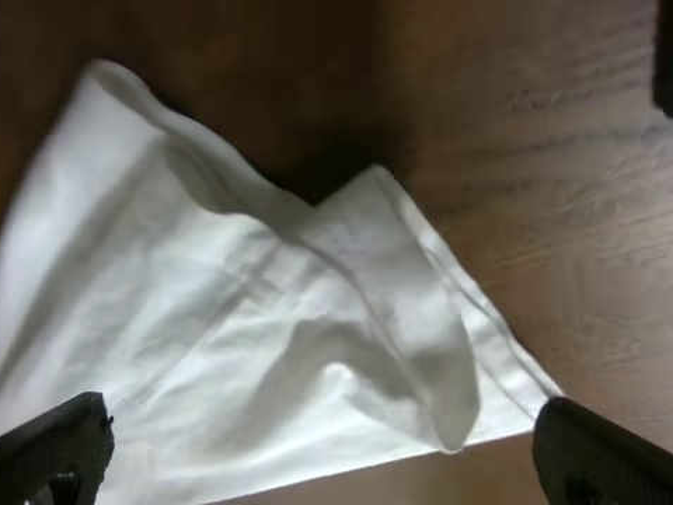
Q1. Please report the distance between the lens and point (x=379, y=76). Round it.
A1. 11 centimetres or so.

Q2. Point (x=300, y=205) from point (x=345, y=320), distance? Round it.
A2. Close to 4 centimetres.

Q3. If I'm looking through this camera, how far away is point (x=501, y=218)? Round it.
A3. Around 13 centimetres.

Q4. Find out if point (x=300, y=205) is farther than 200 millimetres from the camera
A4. No

